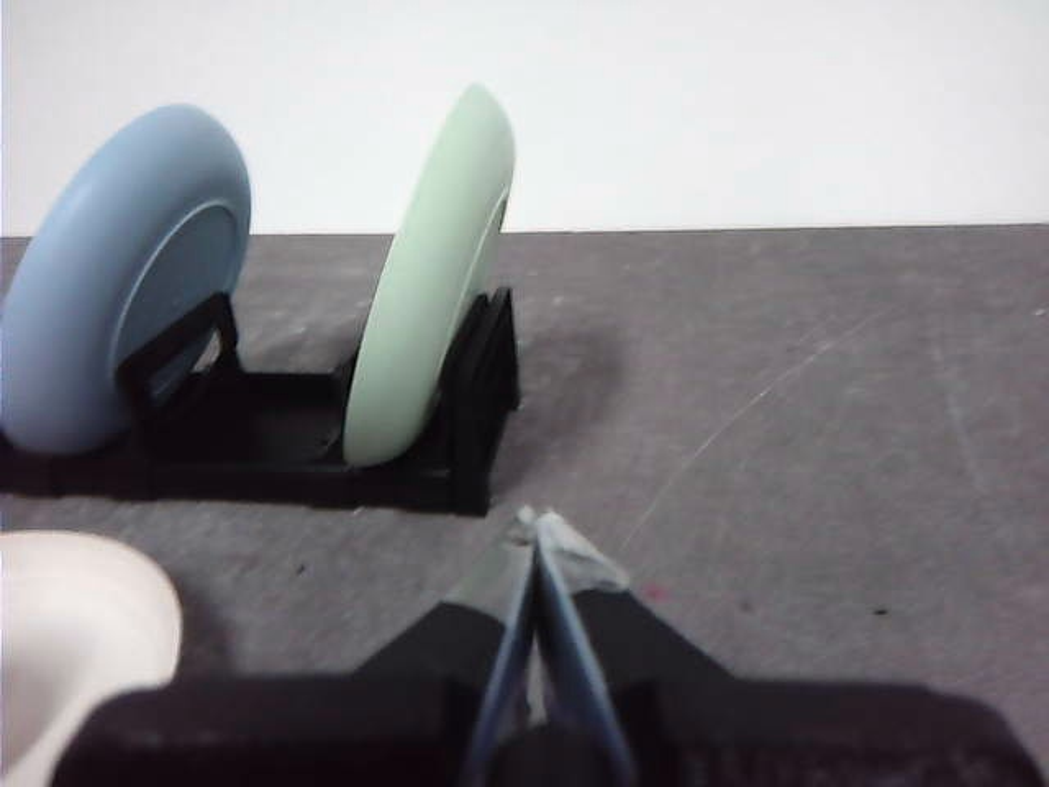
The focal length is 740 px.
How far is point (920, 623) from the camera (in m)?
0.293
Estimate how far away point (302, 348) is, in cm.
55.7
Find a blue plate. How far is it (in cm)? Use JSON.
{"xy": [131, 271], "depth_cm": 33.1}
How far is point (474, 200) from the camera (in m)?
0.298
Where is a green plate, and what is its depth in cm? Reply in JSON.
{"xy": [431, 281], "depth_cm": 28.6}
